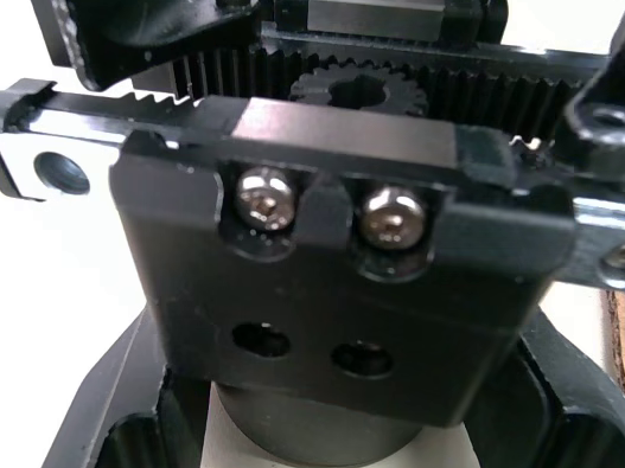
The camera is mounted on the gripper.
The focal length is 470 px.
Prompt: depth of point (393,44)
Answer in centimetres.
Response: 6.3 centimetres.

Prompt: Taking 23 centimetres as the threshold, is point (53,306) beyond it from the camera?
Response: No.

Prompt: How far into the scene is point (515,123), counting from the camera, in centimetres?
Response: 6.4 centimetres.

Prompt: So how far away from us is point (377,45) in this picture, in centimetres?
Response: 6.2 centimetres.

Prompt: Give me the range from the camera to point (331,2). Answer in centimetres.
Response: 6.2 centimetres.

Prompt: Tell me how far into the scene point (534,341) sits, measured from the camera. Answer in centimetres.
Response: 6.5 centimetres.

